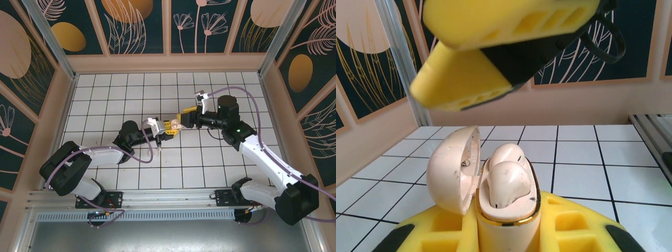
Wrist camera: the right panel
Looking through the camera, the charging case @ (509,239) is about 6.0 centimetres away.
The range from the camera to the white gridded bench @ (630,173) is 39.6 centimetres.
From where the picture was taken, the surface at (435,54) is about 11.6 centimetres away.
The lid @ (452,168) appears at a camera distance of 6.1 centimetres.
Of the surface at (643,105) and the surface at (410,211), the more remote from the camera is the surface at (643,105).
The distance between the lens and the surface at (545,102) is 67.2 centimetres.
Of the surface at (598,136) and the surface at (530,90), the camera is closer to the surface at (598,136).
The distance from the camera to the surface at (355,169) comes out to 57.8 centimetres.
